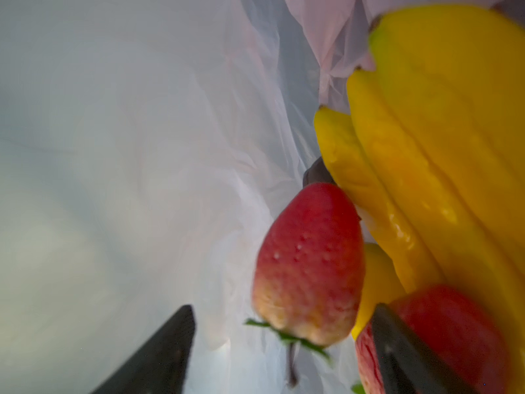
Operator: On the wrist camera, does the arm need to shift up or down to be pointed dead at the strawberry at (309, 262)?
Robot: up
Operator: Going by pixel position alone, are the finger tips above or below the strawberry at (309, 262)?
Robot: below
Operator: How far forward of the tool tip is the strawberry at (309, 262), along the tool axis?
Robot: 1.0 cm
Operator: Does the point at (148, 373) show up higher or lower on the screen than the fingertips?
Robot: lower
